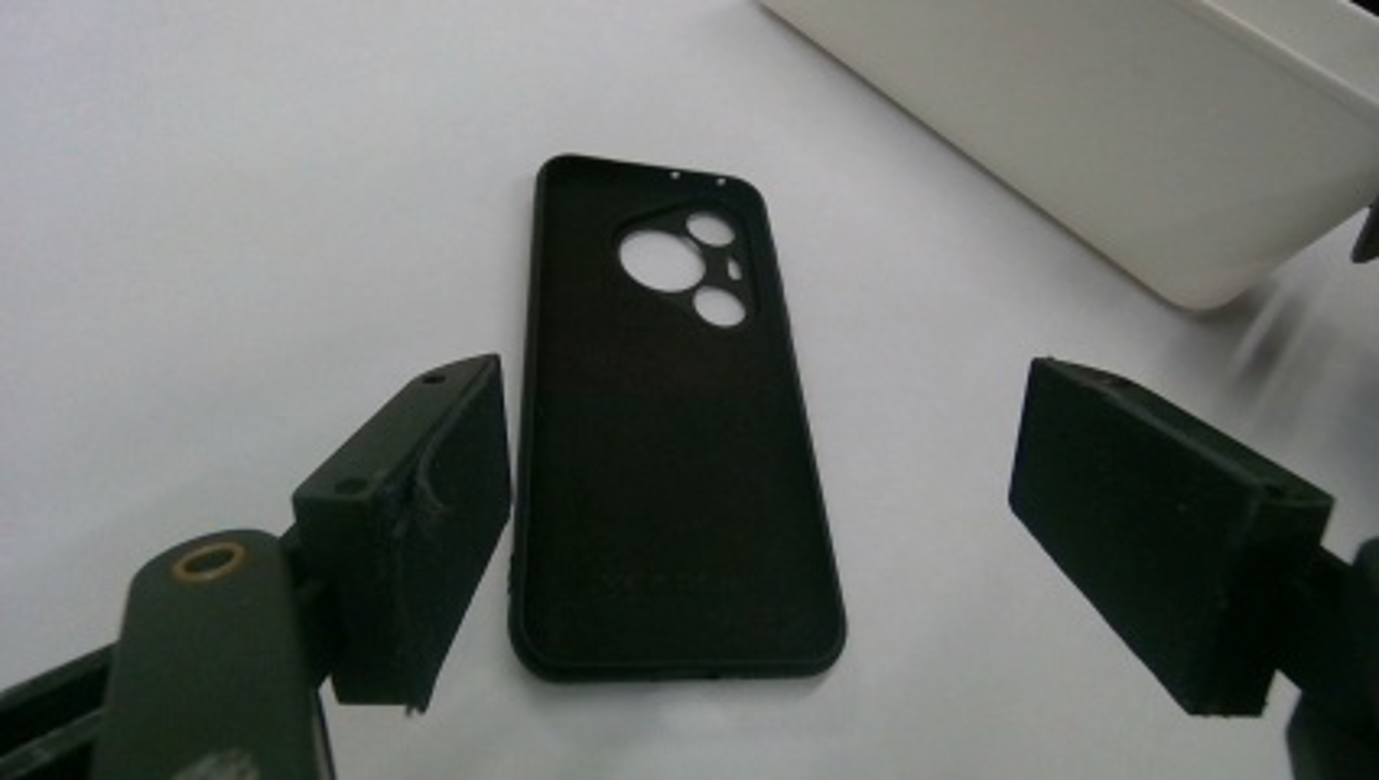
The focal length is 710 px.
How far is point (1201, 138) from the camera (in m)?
0.250
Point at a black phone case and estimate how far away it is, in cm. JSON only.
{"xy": [671, 557], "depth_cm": 17.3}
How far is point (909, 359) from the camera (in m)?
0.237
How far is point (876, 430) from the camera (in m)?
0.215
